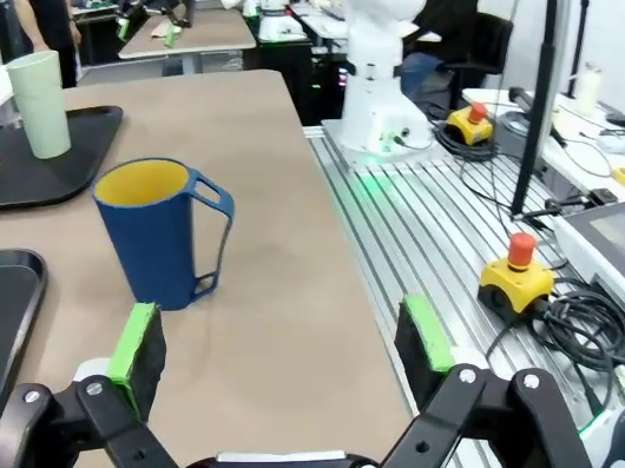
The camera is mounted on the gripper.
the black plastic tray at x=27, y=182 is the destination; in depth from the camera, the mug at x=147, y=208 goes farther
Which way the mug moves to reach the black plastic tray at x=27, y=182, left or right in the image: left.
